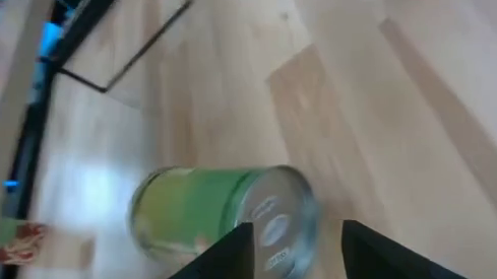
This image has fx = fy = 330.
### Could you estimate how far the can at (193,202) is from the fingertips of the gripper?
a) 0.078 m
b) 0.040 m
a)

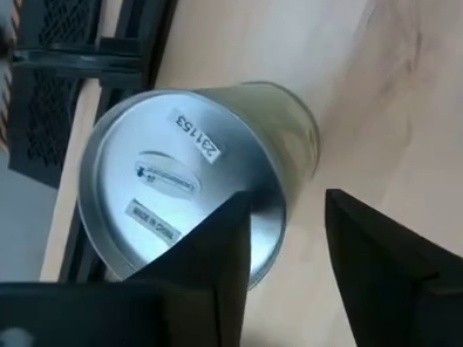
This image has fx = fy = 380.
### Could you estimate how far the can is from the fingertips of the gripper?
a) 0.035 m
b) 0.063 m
a)

